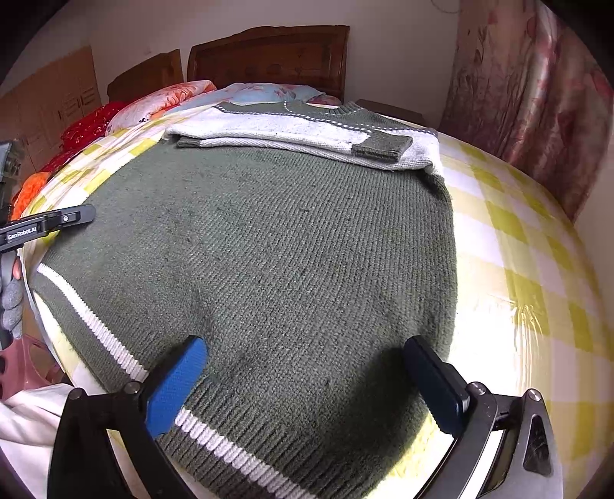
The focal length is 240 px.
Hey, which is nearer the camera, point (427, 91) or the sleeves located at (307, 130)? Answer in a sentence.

Depth-wise, of point (427, 91) and the sleeves located at (307, 130), the nearer is the sleeves located at (307, 130).

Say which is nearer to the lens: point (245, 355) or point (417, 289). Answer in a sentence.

Comparing point (245, 355) with point (417, 289), the nearer to the camera is point (245, 355).

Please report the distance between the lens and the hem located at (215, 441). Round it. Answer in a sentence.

The z-distance from the camera to the hem located at (215, 441) is 8 cm.

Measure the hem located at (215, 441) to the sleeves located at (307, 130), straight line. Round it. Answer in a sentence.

The vector from the hem located at (215, 441) to the sleeves located at (307, 130) has a length of 30 cm.

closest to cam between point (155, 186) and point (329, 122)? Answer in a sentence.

Between point (155, 186) and point (329, 122), the one that comes first in depth is point (155, 186).

